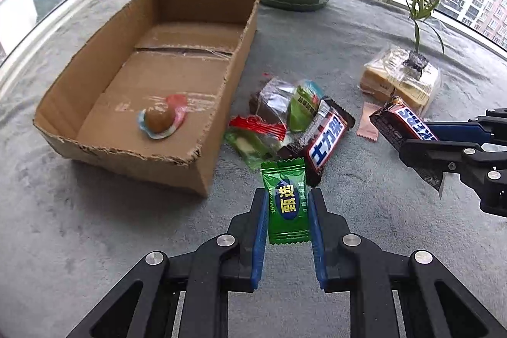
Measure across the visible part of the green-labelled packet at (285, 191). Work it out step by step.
Actual size ≈ 4.5 cm
Edge pixels: (282, 160), (290, 243)
Size in pixels = √((290 − 282)² + (243 − 160)²) = 83 px
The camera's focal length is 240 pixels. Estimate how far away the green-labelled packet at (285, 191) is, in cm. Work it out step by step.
Depth = focal length × actual size ÷ size in pixels = 240 × 4.5 ÷ 83 = 13.0 cm
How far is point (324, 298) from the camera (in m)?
0.136
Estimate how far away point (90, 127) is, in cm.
17.1
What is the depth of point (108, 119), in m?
0.181
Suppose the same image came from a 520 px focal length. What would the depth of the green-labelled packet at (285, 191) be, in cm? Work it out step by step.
Depth = focal length × actual size ÷ size in pixels = 520 × 4.5 ÷ 83 = 28.2 cm
